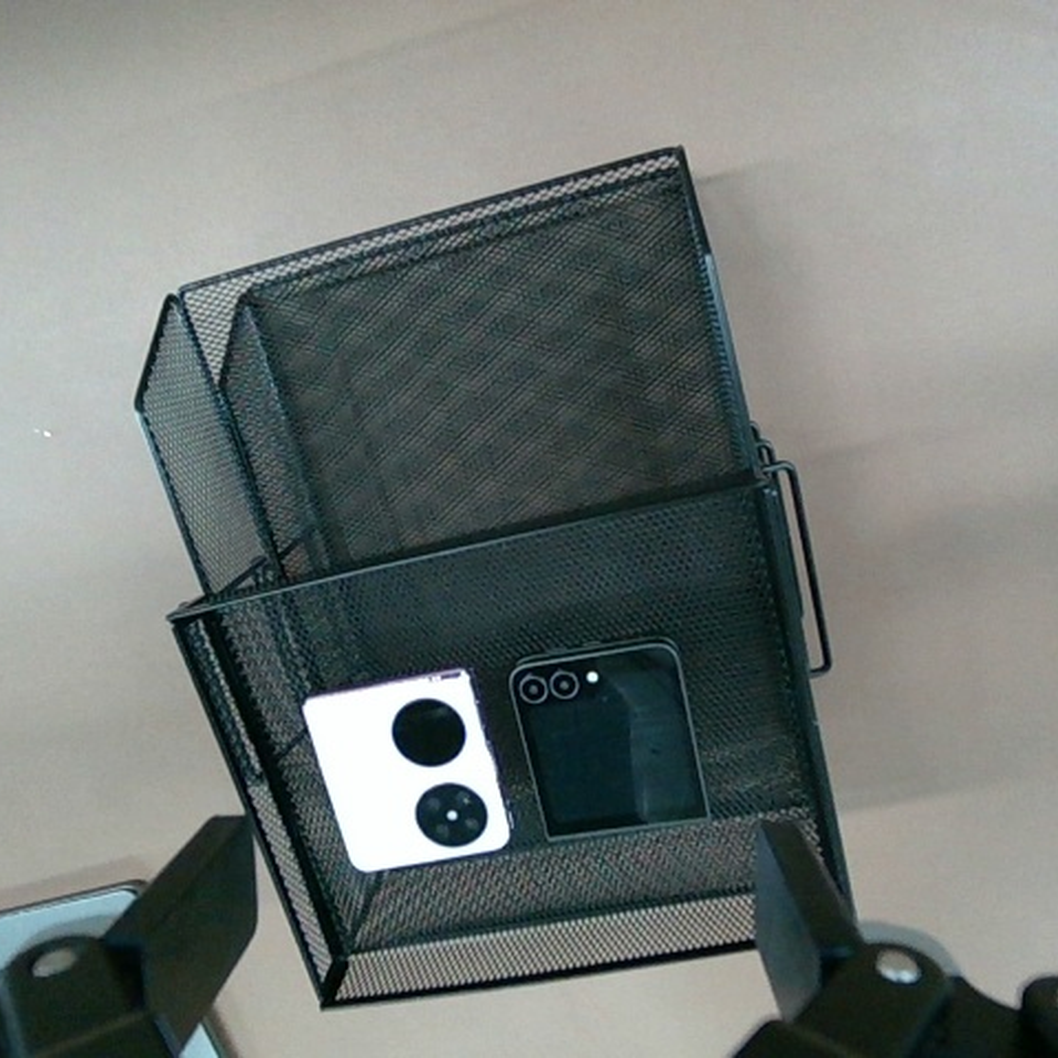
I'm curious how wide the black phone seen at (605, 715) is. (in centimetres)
6.9 cm.
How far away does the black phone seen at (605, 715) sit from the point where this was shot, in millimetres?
352 mm.
